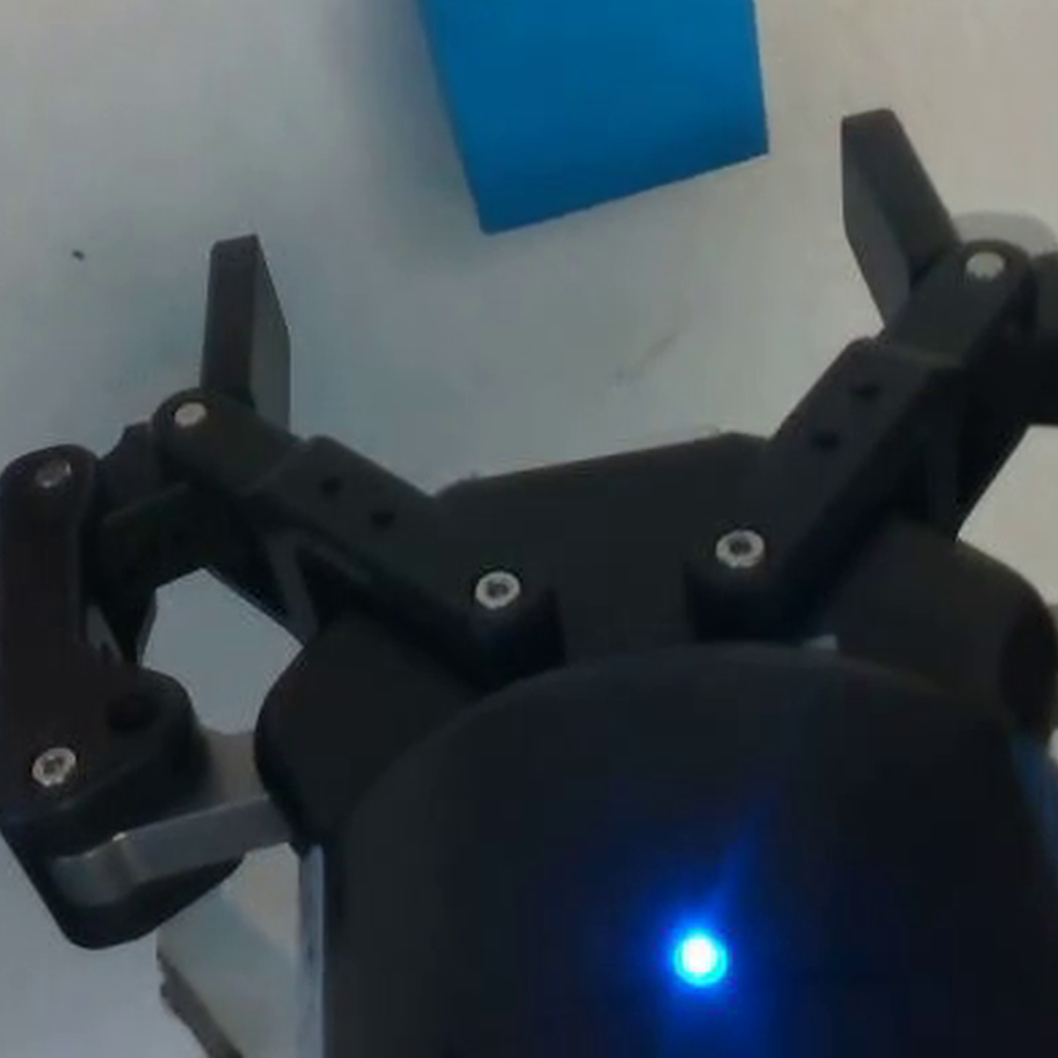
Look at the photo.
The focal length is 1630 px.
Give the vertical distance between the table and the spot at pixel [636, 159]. It's 49 mm up.
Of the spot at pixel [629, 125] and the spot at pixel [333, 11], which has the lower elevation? The spot at pixel [333, 11] is lower.
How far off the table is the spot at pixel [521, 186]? Its height is 50 mm.
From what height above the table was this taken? The camera is at 285 mm.
